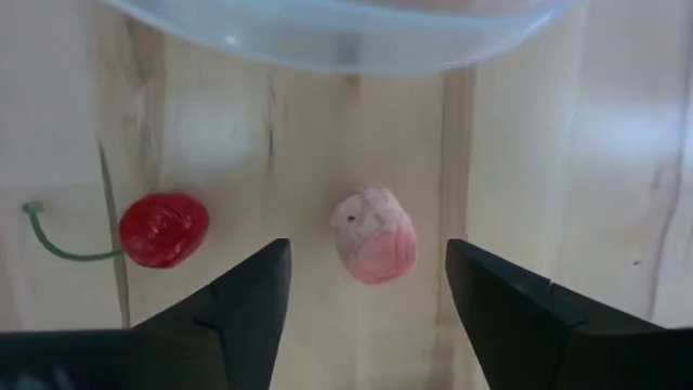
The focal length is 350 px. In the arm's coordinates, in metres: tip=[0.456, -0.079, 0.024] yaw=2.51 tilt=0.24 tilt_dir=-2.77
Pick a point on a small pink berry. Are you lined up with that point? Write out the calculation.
Small pink berry: at (373, 234)
Going straight down, the gripper lands at: (376, 252)
Gap right in the picture ≈ -0.001 m
Gap up in the picture ≈ 0.006 m
Picture right, in the arm's axes = (cos(yaw), sin(yaw)) = (cos(2.51), sin(2.51)) = (-0.807, 0.590)
Picture up, in the arm's axes = (-sin(yaw), cos(yaw)) = (-0.590, -0.807)
Move = gap right × picture right + gap up × picture up = -0.001 × (-0.807, 0.590) + 0.006 × (-0.590, -0.807) = (-0.003, -0.005) m
Target = tip + move = (0.456, -0.079) + (-0.003, -0.005) = (0.453, -0.084) m
Length of the move = √((-0.003)² + (-0.005)²) = 0.006 m
Lined up (within 0.02 m)? 0.006 < 0.02, so yes
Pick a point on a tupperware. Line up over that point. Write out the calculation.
Tupperware: at (337, 31)
Going straight down, the gripper lands at: (376, 252)
Gap right in the picture ≈ -0.010 m
Gap up in the picture ≈ 0.072 m
Picture right, in the arm's axes = (cos(yaw), sin(yaw)) = (cos(2.51), sin(2.51)) = (-0.807, 0.590)
Picture up, in the arm's axes = (-sin(yaw), cos(yaw)) = (-0.590, -0.807)
Move = gap right × picture right + gap up × picture up = -0.010 × (-0.807, 0.590) + 0.072 × (-0.590, -0.807) = (-0.034, -0.064) m
Target = tip + move = (0.456, -0.079) + (-0.034, -0.064) = (0.422, -0.143) m
Length of the move = √((-0.034)² + (-0.064)²) = 0.072 m
Already lined up (within 0.02 m)? 0.072 ≥ 0.02, so no
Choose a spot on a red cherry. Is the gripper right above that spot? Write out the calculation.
Red cherry: at (164, 230)
Going straight down, the gripper lands at: (376, 252)
Gap right in the picture ≈ -0.065 m
Gap up in the picture ≈ 0.008 m
Picture right, in the arm's axes = (cos(yaw), sin(yaw)) = (cos(2.51), sin(2.51)) = (-0.807, 0.590)
Picture up, in the arm's axes = (-sin(yaw), cos(yaw)) = (-0.590, -0.807)
Move = gap right × picture right + gap up × picture up = -0.065 × (-0.807, 0.590) + 0.008 × (-0.590, -0.807) = (0.048, -0.045) m
Target = tip + move = (0.456, -0.079) + (0.048, -0.045) = (0.504, -0.124) m
Length of the move = √(0.048² + (-0.045)²) = 0.066 m
Lined up (within 0.02 m)? 0.066 ≥ 0.02, so no
